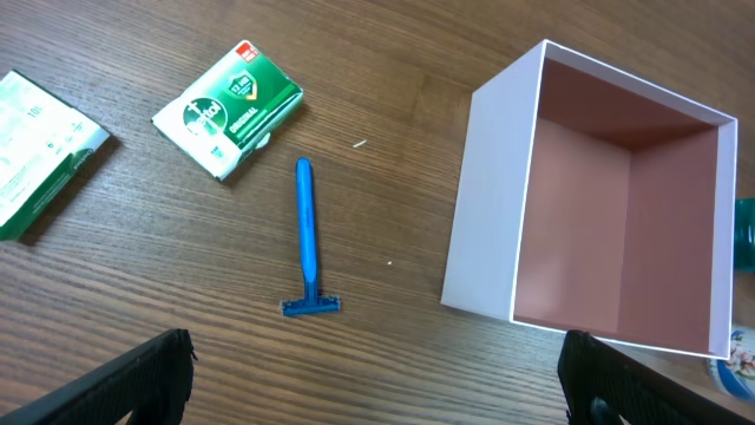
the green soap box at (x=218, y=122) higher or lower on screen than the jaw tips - higher
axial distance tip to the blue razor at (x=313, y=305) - 5.8 inches
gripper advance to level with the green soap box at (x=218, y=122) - 7.2 inches
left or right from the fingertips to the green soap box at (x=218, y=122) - left
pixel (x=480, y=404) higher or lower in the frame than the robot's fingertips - lower
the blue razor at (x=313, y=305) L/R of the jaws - left
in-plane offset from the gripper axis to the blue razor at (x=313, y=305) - left by 1.8 inches, down by 4.3 inches
